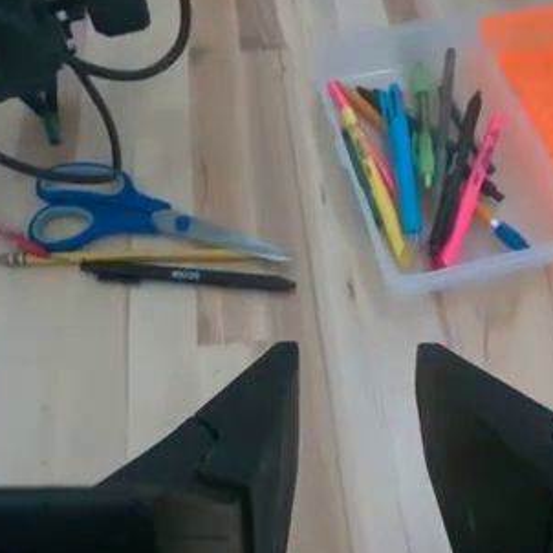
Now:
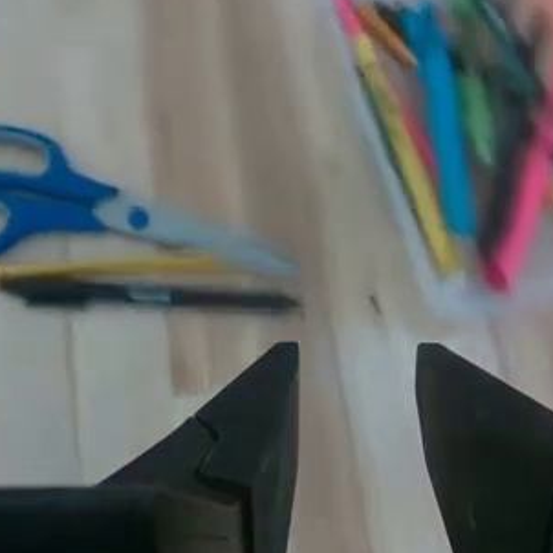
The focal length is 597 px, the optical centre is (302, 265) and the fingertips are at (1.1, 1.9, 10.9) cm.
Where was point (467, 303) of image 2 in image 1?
[418, 285]
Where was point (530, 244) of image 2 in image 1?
[463, 244]
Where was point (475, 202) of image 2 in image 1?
[424, 215]
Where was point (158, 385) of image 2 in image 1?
[187, 338]
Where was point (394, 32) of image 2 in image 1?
[371, 105]
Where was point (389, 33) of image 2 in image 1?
[367, 107]
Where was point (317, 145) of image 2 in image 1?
[312, 180]
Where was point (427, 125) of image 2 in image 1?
[390, 164]
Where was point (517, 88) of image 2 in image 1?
[455, 141]
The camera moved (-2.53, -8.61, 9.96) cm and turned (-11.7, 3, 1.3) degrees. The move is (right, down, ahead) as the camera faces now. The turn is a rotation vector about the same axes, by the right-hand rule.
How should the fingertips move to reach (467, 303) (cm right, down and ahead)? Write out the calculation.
Match in image 1: (418, 285)
Lens distortion: small
Without the rotation = (418, 285) rotated by (11.7, -3, -1.3) degrees = (386, 160)
Shift in y = 160 - 303 = -143 px
Pixels from centre = 160 - 265 = -105 px
Depth = (focal length · move down - pixels from centre · move ahead) / shift = (597 · (-8.61) - (-105) · 9.96) / (-143) = (-5140.17 - (-1045.8)) / (-143) = -4094.37 / (-143) = 28.6 cm
Right of the camera = (x - centre x) · depth / focal length = (467 - 302) · 28.6 / 597 = 7.9 cm
Down from the camera = (y - centre y) · depth / focal length = (303 - 265) · 28.6 / 597 = 1.8 cm
Offset = (right, down, depth) - fingertips = (7.9, 1.8, 28.6) - (1.1, 1.9, 10.9) = (6.8, -0.1, 17.7) cm
Between the fingers? no
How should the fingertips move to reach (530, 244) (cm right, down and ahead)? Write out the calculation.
Match in image 1: (463, 244)
Lens distortion: small
Without the rotation = (463, 244) rotated by (11.7, -3, -1.3) degrees = (432, 117)
Shift in y = 117 - 244 = -127 px
Pixels from centre = 117 - 265 = -148 px
Depth = (focal length · move down - pixels from centre · move ahead) / shift = (597 · (-8.61) - (-148) · 9.96) / (-127) = (-5140.17 - (-1474.08)) / (-127) = -3666.09 / (-127) = 28.9 cm
Right of the camera = (x - centre x) · depth / focal length = (530 - 302) · 28.9 / 597 = 11.0 cm
Down from the camera = (y - centre y) · depth / focal length = (244 - 265) · 28.9 / 597 = -1.0 cm
Offset = (right, down, depth) - fingertips = (11.0, -1.0, 28.9) - (1.1, 1.9, 10.9) = (9.9, -2.9, 18.0) cm
Between the fingers? no
